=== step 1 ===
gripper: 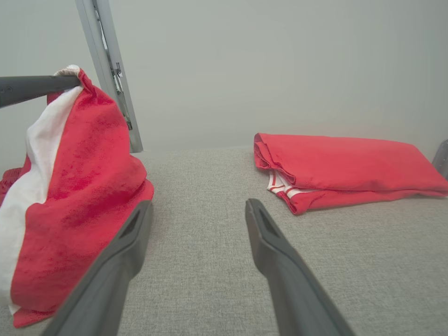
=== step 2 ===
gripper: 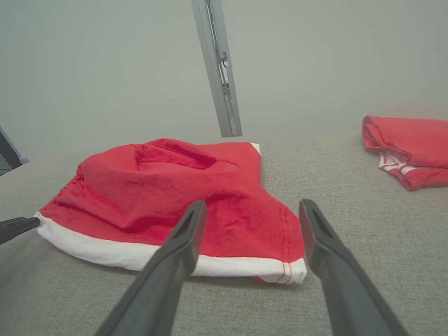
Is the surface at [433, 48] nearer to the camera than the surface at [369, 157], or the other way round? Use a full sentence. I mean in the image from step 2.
The nearer to the camera, of the surface at [369, 157] and the surface at [433, 48], is the surface at [369, 157].
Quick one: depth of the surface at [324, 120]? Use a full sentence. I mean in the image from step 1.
The distance between the lens and the surface at [324, 120] is 0.708 meters.
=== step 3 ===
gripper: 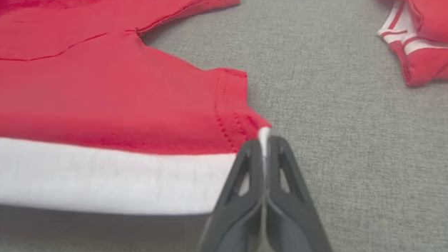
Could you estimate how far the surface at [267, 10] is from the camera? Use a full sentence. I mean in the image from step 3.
The depth of the surface at [267, 10] is 0.286 meters.
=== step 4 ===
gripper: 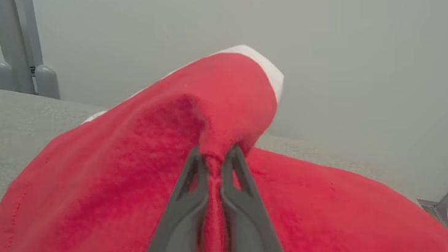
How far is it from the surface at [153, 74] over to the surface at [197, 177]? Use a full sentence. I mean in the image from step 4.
distance from the surface at [153, 74] to the surface at [197, 177] is roughly 0.519 meters
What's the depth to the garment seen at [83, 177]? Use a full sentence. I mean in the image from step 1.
Looking through the camera, the garment seen at [83, 177] is about 0.192 meters away.
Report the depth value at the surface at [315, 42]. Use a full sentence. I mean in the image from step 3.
The surface at [315, 42] lies at roughly 0.247 meters from the camera.
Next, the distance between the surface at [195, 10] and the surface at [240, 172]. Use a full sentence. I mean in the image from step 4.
Going straight from the surface at [195, 10] to the surface at [240, 172] covers 0.461 meters.
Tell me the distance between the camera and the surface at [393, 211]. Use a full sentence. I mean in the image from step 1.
The surface at [393, 211] lies at roughly 0.271 meters from the camera.
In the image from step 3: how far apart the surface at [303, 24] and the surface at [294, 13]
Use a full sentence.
The real-world distance between the surface at [303, 24] and the surface at [294, 13] is approximately 0.018 meters.
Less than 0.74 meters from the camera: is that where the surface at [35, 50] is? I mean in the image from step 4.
yep
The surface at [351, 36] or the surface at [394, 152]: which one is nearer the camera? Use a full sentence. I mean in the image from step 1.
Between the surface at [351, 36] and the surface at [394, 152], the one that comes first in depth is the surface at [394, 152].
